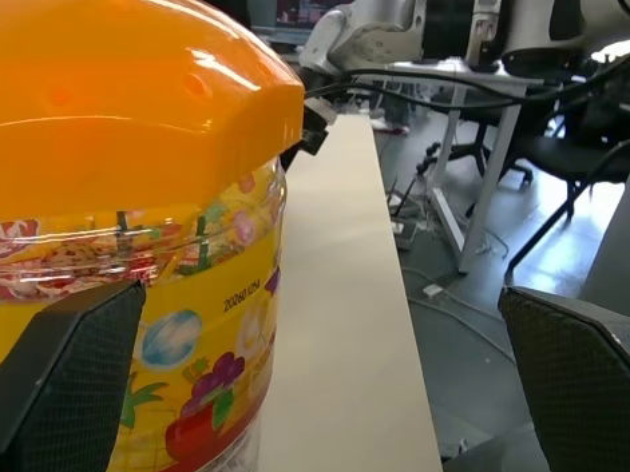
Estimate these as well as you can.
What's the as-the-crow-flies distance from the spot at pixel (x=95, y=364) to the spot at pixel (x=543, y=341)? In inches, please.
Estimated: 2.8 inches.
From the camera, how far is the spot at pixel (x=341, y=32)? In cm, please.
That's 47.1 centimetres.
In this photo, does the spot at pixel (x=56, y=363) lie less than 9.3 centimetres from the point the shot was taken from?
yes
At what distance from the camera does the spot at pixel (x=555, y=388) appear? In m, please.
The camera is 0.084 metres from the spot at pixel (x=555, y=388).
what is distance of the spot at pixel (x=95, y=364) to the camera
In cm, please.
The depth is 7.4 centimetres.
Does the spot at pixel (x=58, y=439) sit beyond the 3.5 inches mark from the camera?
no
